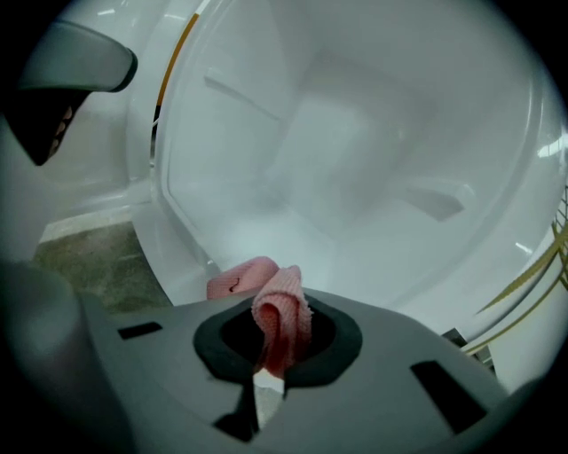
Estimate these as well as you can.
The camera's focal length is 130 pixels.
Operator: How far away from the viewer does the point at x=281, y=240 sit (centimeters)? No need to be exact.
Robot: 18 centimeters.
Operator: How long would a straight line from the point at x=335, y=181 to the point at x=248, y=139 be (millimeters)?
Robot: Roughly 144 millimeters.
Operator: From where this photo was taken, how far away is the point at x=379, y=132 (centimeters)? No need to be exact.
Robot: Estimated at 13 centimeters.
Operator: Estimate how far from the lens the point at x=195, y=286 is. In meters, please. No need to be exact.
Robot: Roughly 0.12 meters.
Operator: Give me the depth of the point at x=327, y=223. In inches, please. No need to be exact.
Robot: I'd estimate 8 inches.
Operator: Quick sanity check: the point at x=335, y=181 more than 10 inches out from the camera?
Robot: No
